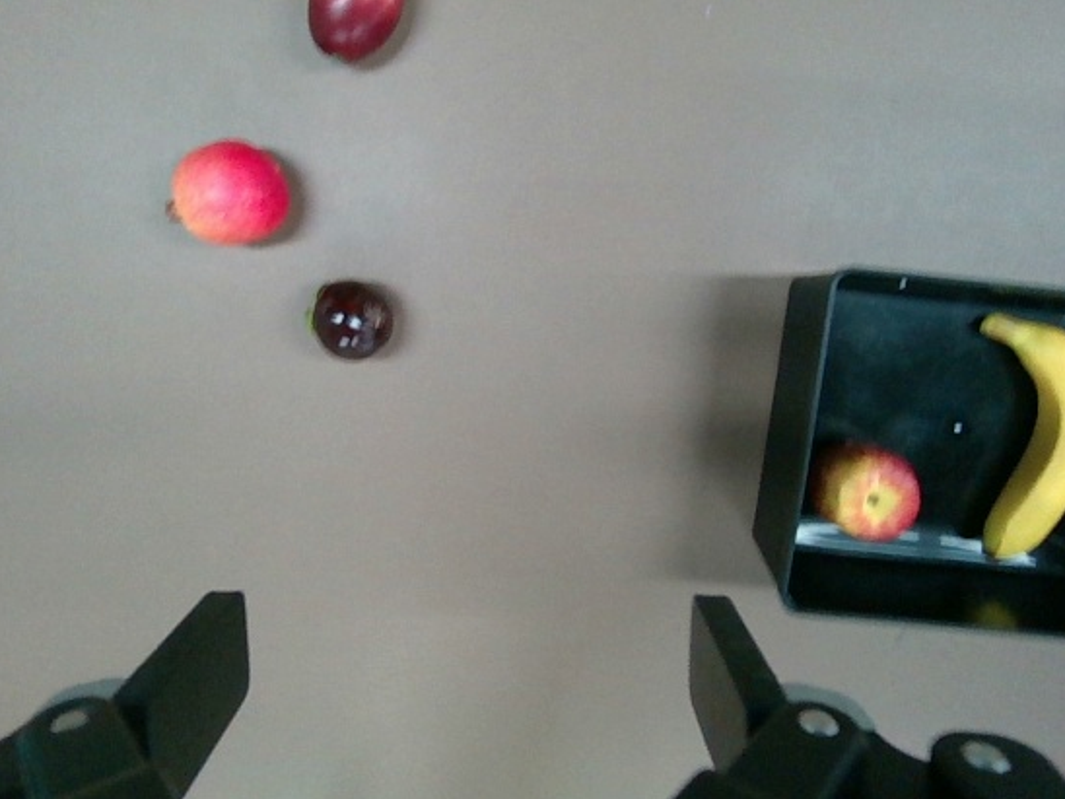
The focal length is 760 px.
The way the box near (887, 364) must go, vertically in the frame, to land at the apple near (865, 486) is down.
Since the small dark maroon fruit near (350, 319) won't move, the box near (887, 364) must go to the left in the image to meet it.
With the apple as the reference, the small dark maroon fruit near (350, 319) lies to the left in the picture.
